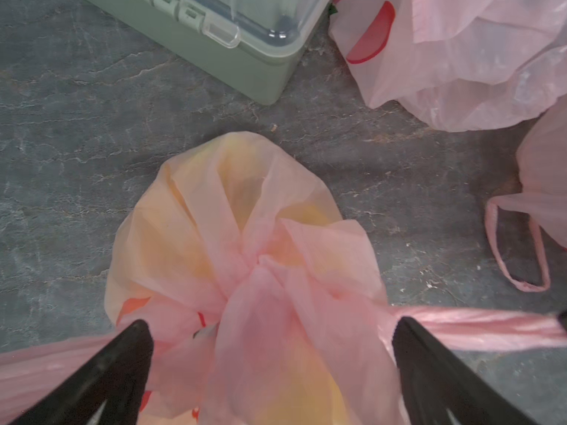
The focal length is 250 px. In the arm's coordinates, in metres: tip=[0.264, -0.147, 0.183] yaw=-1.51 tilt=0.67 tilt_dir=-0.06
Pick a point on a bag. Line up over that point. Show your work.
Bag: pixel (476, 58)
Spot straight below the gripper: (255, 293)
Gap right in the picture ~ 0.162 m
Gap up in the picture ~ 0.169 m
Picture right, in the arm's axes = (cos(yaw), sin(yaw)) = (cos(-1.51), sin(-1.51)) = (0.061, -0.998)
Picture up, in the arm's axes = (-sin(yaw), cos(yaw)) = (0.998, 0.061)
Move = gap right * picture right + gap up * picture up = 0.162 * (0.061, -0.998) + 0.169 * (0.998, 0.061) = (0.179, -0.151) m
New position = tip + move = (0.264, -0.147) + (0.179, -0.151) = (0.443, -0.298) m
Distance to move = sqrt(0.179**2 + (-0.151)**2) = 0.234 m
Lined up already (within 0.02 m)? 0.234 >= 0.02, so no
